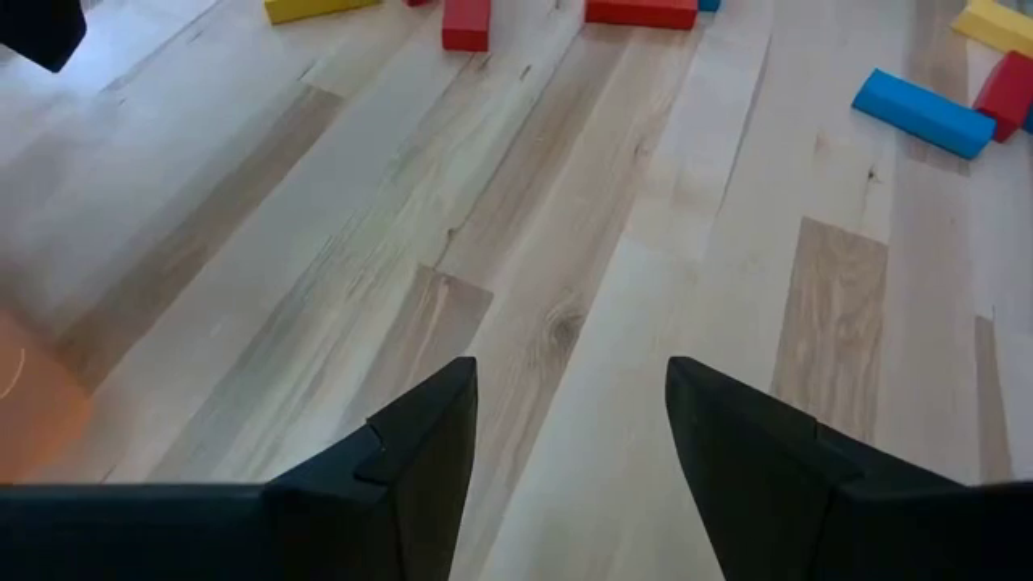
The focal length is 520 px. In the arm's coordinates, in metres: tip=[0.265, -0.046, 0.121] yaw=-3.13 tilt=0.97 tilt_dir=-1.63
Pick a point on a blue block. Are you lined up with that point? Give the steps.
Blue block: pixel (956, 128)
Where the gripper would land if it went straight down: (516, 513)
Error right in the picture ~ 0.253 m
Error up in the picture ~ 0.210 m
Picture right, in the arm's axes = (cos(yaw), sin(yaw)) = (cos(-3.13), sin(-3.13)) = (-1.000, -0.012)
Picture up, in the arm's axes = (-sin(yaw), cos(yaw)) = (0.012, -1.000)
Move = error right * picture right + error up * picture up = 0.253 * (-1.000, -0.012) + 0.210 * (0.012, -1.000) = (-0.250, -0.213) m
Goal = tip + move = (0.265, -0.046) + (-0.250, -0.213) = (0.015, -0.259) m
Distance to move = sqrt((-0.250)**2 + (-0.213)**2) = 0.328 m
Lined up (within 0.02 m)? 0.328 >= 0.02, so no
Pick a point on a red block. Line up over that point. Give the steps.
Red block: pixel (1003, 104)
Where the gripper would land if it went straight down: (516, 513)
Error right in the picture ~ 0.291 m
Error up in the picture ~ 0.233 m
Picture right, in the arm's axes = (cos(yaw), sin(yaw)) = (cos(-3.13), sin(-3.13)) = (-1.000, -0.012)
Picture up, in the arm's axes = (-sin(yaw), cos(yaw)) = (0.012, -1.000)
Move = error right * picture right + error up * picture up = 0.291 * (-1.000, -0.012) + 0.233 * (0.012, -1.000) = (-0.288, -0.236) m
Goal = tip + move = (0.265, -0.046) + (-0.288, -0.236) = (-0.023, -0.282) m
Distance to move = sqrt((-0.288)**2 + (-0.236)**2) = 0.372 m
Lined up before the move (within 0.02 m)? 0.372 >= 0.02, so no
